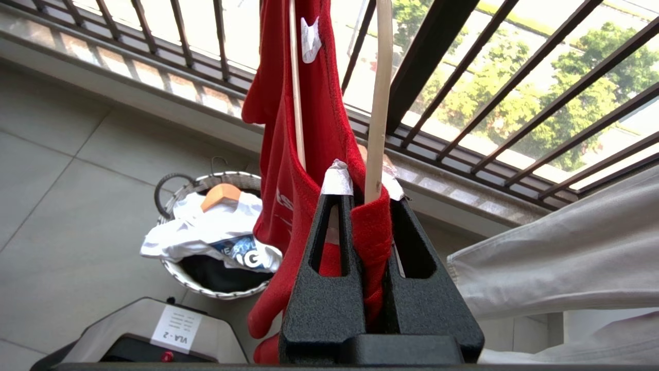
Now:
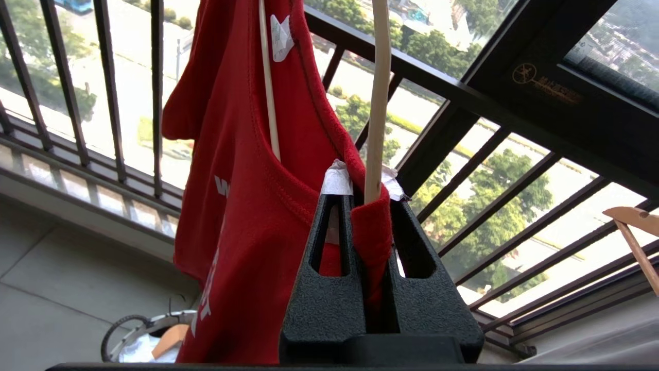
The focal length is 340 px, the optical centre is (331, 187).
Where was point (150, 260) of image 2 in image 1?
[196, 137]
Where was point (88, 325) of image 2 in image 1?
[153, 193]
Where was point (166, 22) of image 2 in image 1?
out of view
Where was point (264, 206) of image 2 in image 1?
moved
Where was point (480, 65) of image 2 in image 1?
out of view
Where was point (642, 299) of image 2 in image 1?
out of view
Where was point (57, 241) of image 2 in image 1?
[115, 123]
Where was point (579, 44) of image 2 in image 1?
out of view
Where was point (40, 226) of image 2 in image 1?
[98, 111]
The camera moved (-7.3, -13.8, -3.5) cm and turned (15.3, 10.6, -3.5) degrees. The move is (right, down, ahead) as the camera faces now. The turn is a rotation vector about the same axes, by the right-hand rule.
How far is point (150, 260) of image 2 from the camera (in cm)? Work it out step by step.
Match in image 1: (196, 137)
Lens distortion: small
Without the rotation = (196, 137) rotated by (-15.3, -10.6, 3.5) degrees = (118, 217)
Parallax in y = 217 - 260 = -43 px
Pixels from centre = 217 - 187 = 30 px
Depth = (focal length * move down - pixels from centre * move ahead) / parallax = (340 * (-13.8) - 30 * (-3.5)) / (-43) = (-4692 - (-105)) / (-43) = -4587 / (-43) = 106.7 cm
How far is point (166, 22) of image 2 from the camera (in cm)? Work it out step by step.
Match in image 1: out of view, so can't triangulate
Depth by eye ~ 61.6 cm
